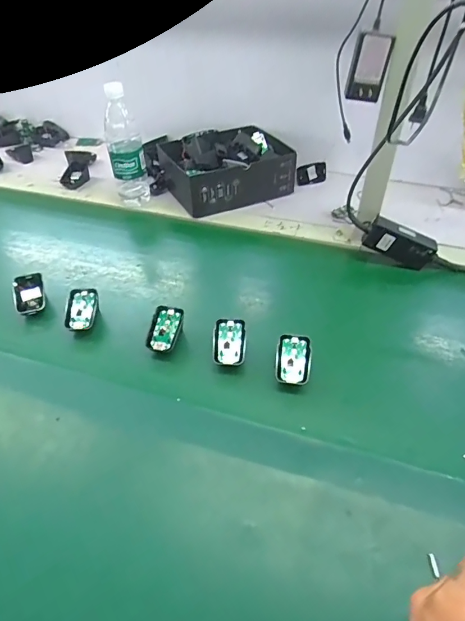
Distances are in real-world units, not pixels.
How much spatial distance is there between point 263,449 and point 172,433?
4.43 inches

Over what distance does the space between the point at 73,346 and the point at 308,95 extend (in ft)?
2.28

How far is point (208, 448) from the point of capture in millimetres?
498

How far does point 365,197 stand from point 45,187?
27.70 inches

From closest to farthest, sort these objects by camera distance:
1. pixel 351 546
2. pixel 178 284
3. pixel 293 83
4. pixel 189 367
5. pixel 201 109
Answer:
pixel 351 546 → pixel 189 367 → pixel 178 284 → pixel 293 83 → pixel 201 109

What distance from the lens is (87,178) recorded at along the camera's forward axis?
3.175 ft

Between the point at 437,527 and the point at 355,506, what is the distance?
0.288ft

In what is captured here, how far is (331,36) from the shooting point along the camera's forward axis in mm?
779

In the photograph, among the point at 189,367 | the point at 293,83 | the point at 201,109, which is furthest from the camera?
the point at 201,109

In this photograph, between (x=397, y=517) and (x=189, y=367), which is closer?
(x=397, y=517)

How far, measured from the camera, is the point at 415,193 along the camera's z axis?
98.7cm

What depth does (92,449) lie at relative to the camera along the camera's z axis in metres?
0.52

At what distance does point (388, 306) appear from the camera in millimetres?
677

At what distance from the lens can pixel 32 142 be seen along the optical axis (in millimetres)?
1129

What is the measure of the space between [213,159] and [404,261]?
0.43 m

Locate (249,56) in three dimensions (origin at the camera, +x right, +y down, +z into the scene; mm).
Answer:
(38, -564, 943)

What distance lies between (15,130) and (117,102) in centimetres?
54.6

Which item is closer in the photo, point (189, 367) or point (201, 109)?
point (189, 367)

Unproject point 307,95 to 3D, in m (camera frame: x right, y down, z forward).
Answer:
(0.159, -0.454, 0.897)

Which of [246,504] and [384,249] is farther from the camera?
[384,249]

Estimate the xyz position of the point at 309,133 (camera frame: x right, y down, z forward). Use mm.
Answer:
(173, -399, 954)

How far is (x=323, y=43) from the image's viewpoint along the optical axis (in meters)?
0.80

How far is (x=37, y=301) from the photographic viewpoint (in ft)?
2.21
